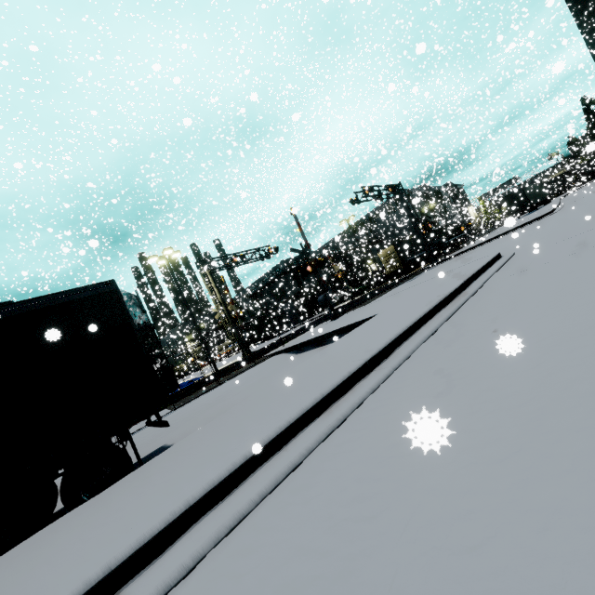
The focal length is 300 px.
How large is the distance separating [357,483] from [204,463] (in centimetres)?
210

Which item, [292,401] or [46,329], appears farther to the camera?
[46,329]

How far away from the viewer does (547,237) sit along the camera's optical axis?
36.1ft

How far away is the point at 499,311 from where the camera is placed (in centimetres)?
480

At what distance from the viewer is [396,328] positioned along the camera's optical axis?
230 inches

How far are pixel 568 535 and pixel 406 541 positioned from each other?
726mm

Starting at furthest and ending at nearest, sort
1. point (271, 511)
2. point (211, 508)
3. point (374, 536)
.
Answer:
point (211, 508) → point (271, 511) → point (374, 536)

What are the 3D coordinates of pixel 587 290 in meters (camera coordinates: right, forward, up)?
(3.82, 3.93, 0.09)

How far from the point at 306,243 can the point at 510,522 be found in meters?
17.7

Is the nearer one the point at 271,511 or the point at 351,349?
the point at 271,511

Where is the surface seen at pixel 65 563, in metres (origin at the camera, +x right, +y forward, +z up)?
(-2.06, 2.64, -2.37)

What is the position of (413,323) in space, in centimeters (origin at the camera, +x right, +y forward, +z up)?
(227, 584, -52)

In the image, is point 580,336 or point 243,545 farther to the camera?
point 580,336

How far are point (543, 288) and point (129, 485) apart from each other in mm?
6992

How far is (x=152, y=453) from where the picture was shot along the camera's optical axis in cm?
788

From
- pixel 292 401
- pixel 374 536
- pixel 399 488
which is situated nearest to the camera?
pixel 374 536

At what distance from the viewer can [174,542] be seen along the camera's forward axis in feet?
8.22

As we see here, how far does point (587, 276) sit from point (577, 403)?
3659mm

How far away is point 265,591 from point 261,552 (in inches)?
13.1

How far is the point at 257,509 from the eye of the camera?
8.43ft

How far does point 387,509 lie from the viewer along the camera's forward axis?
73.6 inches

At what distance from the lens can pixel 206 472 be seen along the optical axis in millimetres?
3072

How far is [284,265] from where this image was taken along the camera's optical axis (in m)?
49.9
